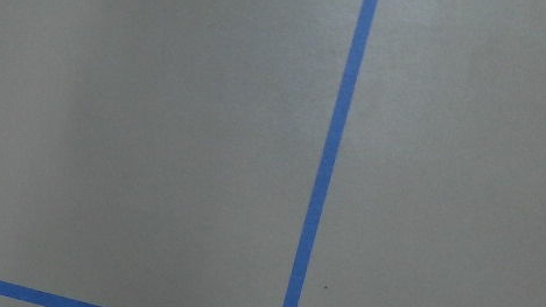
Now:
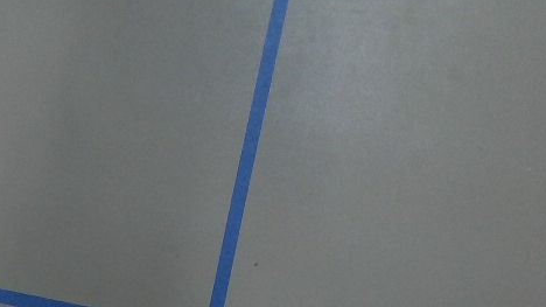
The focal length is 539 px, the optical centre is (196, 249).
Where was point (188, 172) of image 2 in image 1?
[262, 192]
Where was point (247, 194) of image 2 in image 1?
[321, 217]
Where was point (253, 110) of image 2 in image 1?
[330, 134]
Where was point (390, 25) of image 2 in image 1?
[471, 55]
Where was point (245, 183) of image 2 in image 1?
[319, 206]
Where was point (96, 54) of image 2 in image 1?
[176, 72]
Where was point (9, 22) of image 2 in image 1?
[93, 37]
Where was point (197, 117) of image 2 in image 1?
[274, 138]
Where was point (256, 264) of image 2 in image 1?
[326, 287]
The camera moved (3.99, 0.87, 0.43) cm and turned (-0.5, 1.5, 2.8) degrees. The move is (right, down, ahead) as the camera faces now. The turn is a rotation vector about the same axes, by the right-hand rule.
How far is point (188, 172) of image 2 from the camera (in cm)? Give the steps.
Same point in image 1: (262, 192)
Lens distortion: small
With the camera's turn undone = (262, 192) rotated by (0.5, -1.5, -2.8) degrees = (245, 185)
Disparity in x = 245 - 188 = 57 px
Pixels from centre = 245 - 196 = 49 px
Depth = (focal length * move right - pixels from centre * move ahead) / disparity = (539 * 3.99 - 49 * 0.43) / 57 = (2150.61 - 21.07) / 57 = 2129.54 / 57 = 37.4 cm
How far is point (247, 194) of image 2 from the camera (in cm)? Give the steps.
Same point in image 1: (321, 217)
Lens distortion: small
With the camera's turn undone = (321, 217) rotated by (0.5, -1.5, -2.8) degrees = (304, 207)
Disparity in x = 304 - 247 = 57 px
Pixels from centre = 304 - 196 = 108 px
Depth = (focal length * move right - pixels from centre * move ahead) / disparity = (539 * 3.99 - 108 * 0.43) / 57 = (2150.61 - 46.44) / 57 = 2104.17 / 57 = 36.9 cm
